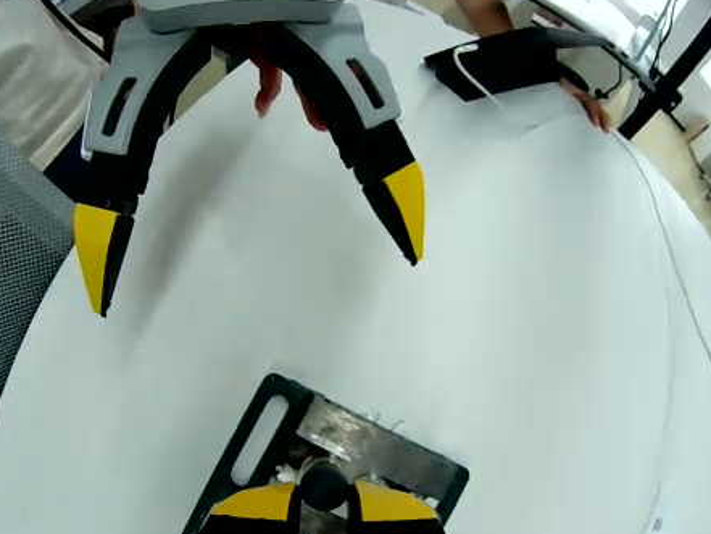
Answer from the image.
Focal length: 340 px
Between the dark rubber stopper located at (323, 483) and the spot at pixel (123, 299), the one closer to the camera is the dark rubber stopper located at (323, 483).
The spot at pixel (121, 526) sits 12.7cm from the camera.
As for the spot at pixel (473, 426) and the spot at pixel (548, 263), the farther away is the spot at pixel (548, 263).
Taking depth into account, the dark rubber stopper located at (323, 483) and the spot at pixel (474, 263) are 18.2cm apart.
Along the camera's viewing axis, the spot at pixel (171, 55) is 9.9cm out.
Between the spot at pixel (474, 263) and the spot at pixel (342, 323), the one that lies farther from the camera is the spot at pixel (474, 263).
